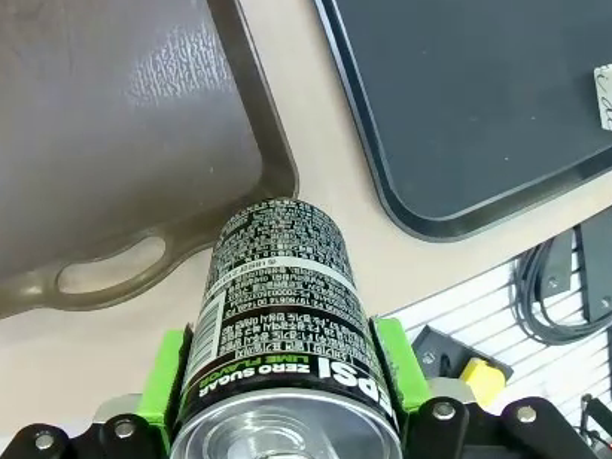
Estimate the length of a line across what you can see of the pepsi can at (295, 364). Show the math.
Actual span: about 4.4 cm
Edge pixels: (185, 364), (381, 364)
Span in the image = 381 - 185 = 196 px
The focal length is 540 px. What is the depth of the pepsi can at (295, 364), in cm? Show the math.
Depth = focal length * actual span / span in the image = 540 * 4.4 / 196 = 12.1 cm
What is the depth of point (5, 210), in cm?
34.9
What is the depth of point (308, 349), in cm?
10.6
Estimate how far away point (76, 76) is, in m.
0.33
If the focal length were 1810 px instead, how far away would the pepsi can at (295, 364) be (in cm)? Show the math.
Depth = focal length * actual span / span in the image = 1810 * 4.4 / 196 = 40.6 cm
